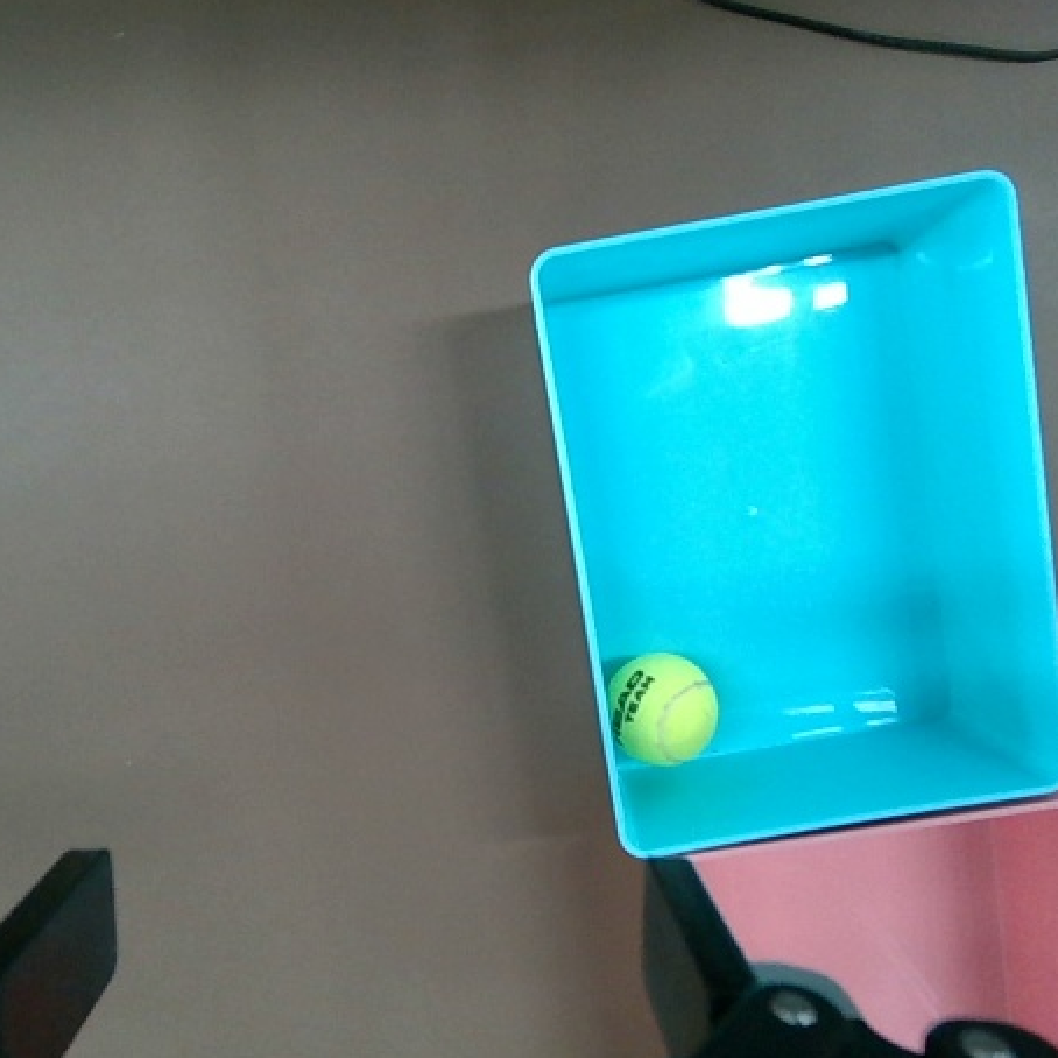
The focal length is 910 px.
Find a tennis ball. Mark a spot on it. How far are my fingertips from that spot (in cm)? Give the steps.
Where the fingertips would meet: pixel (386, 877), depth ≈ 16.4 cm
Tennis ball: pixel (660, 695), depth ≈ 51.4 cm
Forward = object depth - fingertip depth = 51.4 - 16.4 = 35.0 cm
Right of the fingertips ≈ 13.3 cm
Down from the fingertips ≈ 2.4 cm
Distance = sqrt(forward^2 + right^2 + down^2) = sqrt(35.0^2 + 13.3^2 + 2.4^2) = 37.5 cm
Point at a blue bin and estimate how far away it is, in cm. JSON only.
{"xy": [795, 388], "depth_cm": 54.7}
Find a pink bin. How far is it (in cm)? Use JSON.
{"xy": [982, 912], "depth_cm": 57.6}
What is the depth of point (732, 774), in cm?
54.5
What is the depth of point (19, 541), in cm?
56.8
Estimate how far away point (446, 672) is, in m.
0.570
